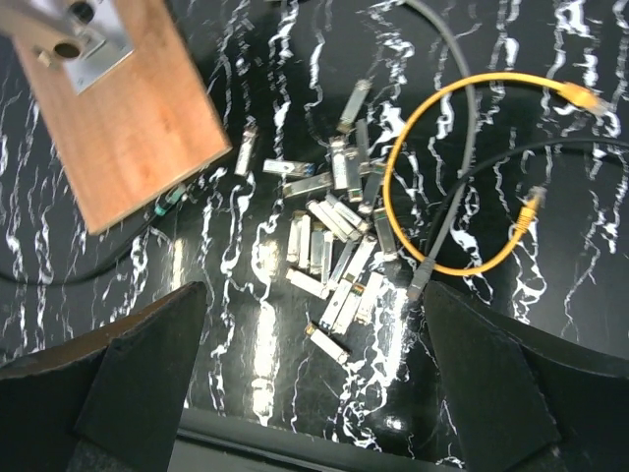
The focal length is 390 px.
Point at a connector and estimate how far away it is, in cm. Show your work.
Location: (582, 97)
Edge pixels: (563, 85), (606, 112)
Size in pixels = sqrt((606 - 563)^2 + (112 - 85)^2) = 51 px
True size ≈ 4.5 cm
Distance = focal length * true size / size in pixels = 390 * 4.5 / 51 = 34.4 cm
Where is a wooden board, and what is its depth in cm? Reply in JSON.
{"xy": [130, 137], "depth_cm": 47.6}
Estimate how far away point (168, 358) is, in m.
0.11
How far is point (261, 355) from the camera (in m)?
0.44
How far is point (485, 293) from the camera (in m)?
0.38
